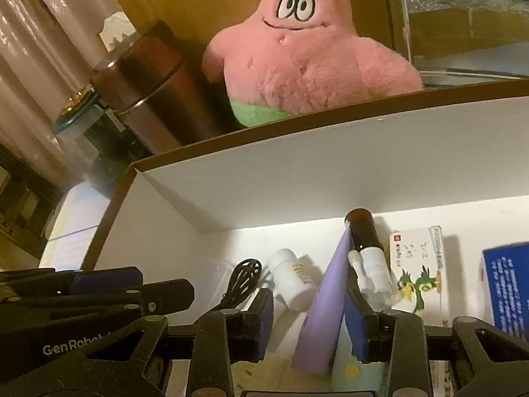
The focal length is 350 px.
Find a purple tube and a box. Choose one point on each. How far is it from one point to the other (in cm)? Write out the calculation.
Purple tube: at (313, 354), depth ≈ 22.3 cm
Box: at (259, 190), depth ≈ 28.9 cm
Gap in the image plane ≈ 12.5 cm
Depth gap = 28.9 - 22.3 = 6.6 cm
Straight-line distance = √(gap in the image plane² + depth gap²) = √(12.5² + 6.6²) = 14.1 cm
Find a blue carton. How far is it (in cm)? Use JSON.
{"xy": [517, 279], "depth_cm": 15.9}
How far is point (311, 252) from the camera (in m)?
0.30
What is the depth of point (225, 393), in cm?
5.9
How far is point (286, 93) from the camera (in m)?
0.29
